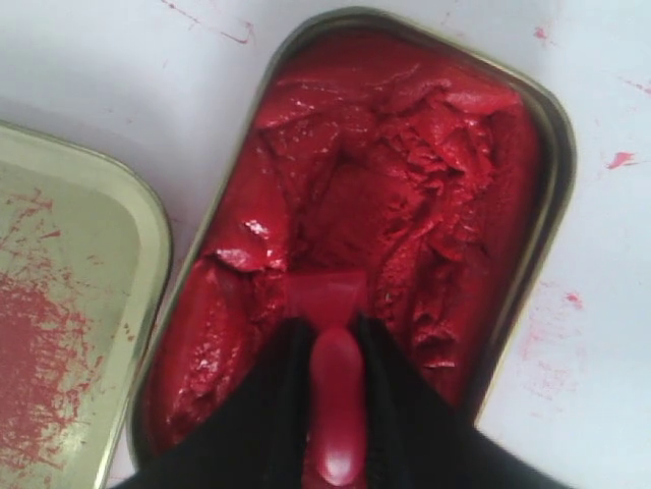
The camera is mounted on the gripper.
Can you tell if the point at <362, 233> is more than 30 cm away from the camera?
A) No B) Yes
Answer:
A
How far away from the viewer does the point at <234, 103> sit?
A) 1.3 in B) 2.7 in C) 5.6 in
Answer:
C
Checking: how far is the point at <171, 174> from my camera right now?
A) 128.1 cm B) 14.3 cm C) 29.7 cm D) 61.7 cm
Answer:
B
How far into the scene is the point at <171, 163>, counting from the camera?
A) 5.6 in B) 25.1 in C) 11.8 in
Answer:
A
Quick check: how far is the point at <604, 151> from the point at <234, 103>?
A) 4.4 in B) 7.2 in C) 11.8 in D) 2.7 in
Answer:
A
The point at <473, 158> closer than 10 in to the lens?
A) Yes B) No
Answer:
A
